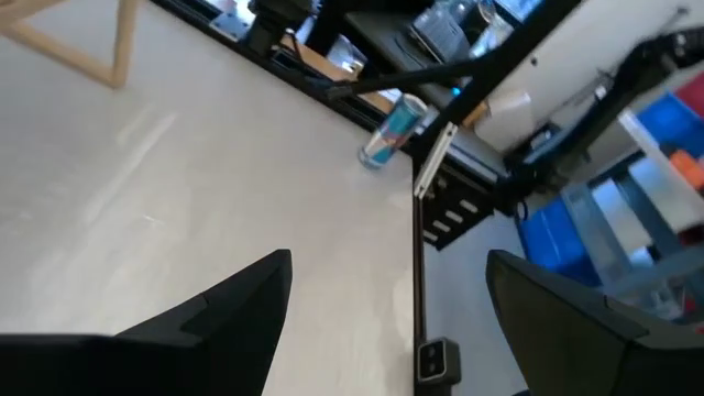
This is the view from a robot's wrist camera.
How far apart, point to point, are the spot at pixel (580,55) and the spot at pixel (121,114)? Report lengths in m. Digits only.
3.650

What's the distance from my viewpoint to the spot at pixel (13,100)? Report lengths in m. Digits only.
0.361

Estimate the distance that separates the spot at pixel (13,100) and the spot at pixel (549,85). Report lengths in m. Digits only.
3.710

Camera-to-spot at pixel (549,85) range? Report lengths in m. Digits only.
3.240

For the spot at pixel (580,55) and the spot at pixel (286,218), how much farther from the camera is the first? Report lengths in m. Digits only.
2.597

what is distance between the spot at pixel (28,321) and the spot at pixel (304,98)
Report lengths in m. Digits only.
0.497

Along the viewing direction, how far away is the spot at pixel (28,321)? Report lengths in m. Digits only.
0.269

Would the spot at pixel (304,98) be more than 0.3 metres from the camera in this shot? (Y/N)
Y

